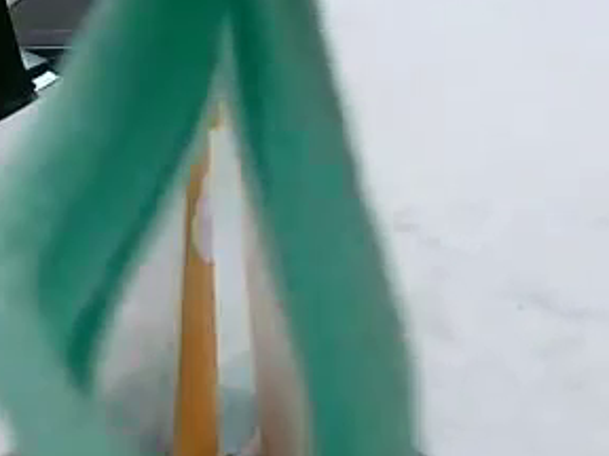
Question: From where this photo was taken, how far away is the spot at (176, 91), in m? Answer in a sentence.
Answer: The depth of the spot at (176, 91) is 0.096 metres.

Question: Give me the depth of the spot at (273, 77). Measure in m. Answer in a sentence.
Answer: The spot at (273, 77) is at a depth of 0.094 metres.

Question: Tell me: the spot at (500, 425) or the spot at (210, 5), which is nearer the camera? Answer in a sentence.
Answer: Comparing how far the spot at (500, 425) and the spot at (210, 5) are from the camera, the nearer is the spot at (210, 5).

